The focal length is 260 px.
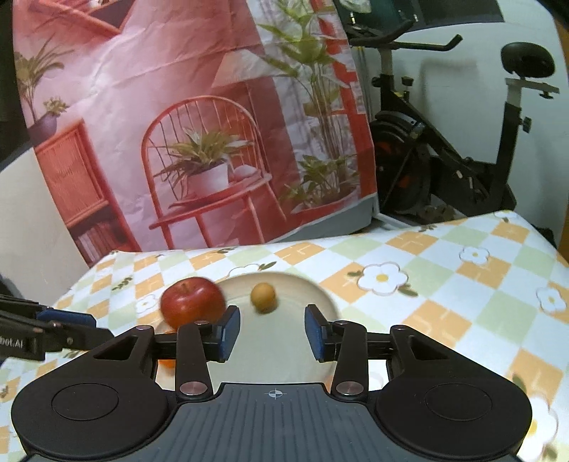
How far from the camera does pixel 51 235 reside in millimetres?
911

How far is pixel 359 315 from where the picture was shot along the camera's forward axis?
0.791 feet

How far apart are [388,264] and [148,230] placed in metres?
0.780

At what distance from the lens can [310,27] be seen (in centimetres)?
76.6

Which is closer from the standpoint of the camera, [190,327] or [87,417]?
[87,417]

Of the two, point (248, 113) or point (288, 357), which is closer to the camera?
point (288, 357)

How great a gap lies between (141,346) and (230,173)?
2.850 feet

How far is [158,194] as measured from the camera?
2.646 ft

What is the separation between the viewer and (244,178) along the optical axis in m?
0.915

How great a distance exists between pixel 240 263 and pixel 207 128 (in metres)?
0.606

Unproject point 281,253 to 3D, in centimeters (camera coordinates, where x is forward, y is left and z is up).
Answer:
(38.6, -1.1, -0.7)

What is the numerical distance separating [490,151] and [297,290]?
3.862 feet

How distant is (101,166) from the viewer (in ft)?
2.245

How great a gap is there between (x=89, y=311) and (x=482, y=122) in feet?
4.793

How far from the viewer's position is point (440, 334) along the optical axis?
7.40 inches

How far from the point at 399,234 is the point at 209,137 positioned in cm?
69.9

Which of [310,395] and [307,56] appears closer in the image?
[310,395]

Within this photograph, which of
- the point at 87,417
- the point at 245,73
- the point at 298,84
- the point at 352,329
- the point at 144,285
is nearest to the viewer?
the point at 87,417

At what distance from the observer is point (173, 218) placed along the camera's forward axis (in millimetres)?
859

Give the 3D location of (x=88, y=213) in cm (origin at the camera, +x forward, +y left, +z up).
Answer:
(71.1, 60.7, 11.6)

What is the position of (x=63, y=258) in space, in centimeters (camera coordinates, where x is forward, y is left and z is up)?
(97.2, 100.3, -4.5)

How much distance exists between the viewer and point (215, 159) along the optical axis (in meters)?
0.843

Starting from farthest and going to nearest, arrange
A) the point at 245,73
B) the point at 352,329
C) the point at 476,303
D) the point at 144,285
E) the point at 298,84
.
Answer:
the point at 298,84, the point at 245,73, the point at 144,285, the point at 476,303, the point at 352,329
